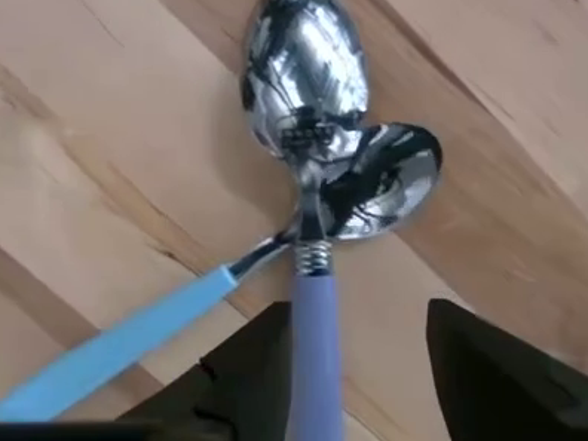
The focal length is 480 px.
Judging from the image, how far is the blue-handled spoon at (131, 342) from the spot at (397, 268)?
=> I'd say 0.087m.
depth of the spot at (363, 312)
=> Looks like 0.153m.
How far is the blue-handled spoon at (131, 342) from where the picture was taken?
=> I'd estimate 0.154m.
